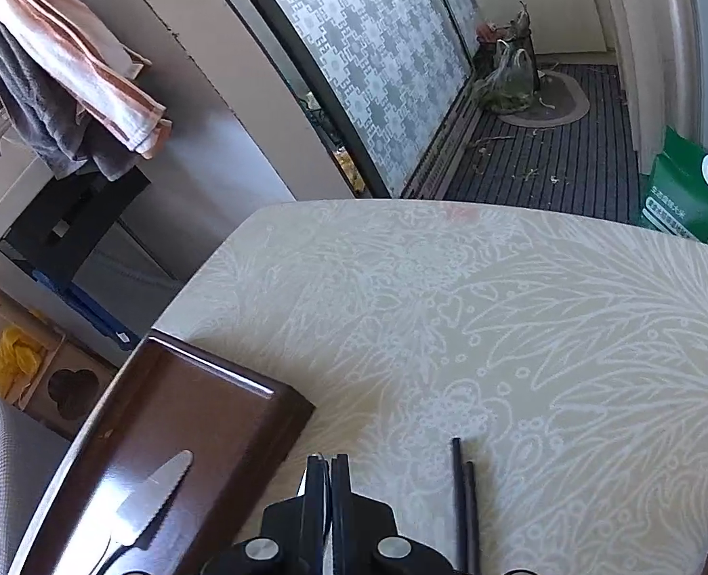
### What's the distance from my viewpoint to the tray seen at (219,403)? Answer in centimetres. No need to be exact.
27 centimetres.

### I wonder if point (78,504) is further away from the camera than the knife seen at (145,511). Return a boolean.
True

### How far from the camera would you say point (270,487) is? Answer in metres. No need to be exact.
0.22 metres.

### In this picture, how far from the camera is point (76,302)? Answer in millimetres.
867 millimetres.

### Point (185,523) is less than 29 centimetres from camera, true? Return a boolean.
True

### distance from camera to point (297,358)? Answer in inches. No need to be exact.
11 inches.

